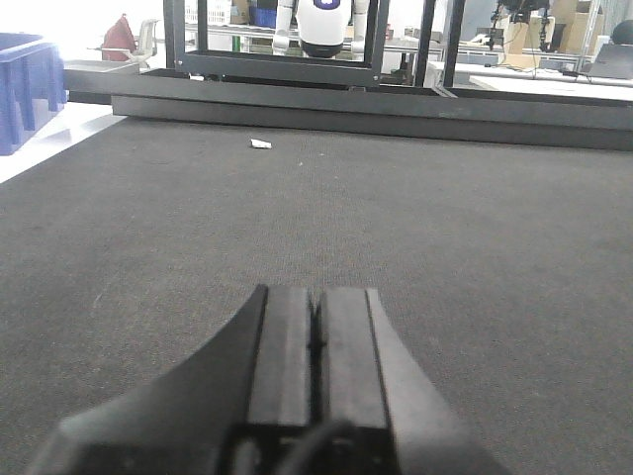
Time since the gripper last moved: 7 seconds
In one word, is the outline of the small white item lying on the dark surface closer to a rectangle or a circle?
Rectangle
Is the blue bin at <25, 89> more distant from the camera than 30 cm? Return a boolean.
True
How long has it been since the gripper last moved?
It has been 7 seconds since the gripper last moved.
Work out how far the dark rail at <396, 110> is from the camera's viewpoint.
Its depth is about 91.1 cm.
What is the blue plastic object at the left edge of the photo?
It looks like a blue plastic bin or crate.
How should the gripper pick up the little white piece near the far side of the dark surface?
Come down over it slowly with the jaws on either side, then close them gently, as it is small and lies low.
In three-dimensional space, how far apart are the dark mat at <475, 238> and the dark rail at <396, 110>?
approx 44.8 cm
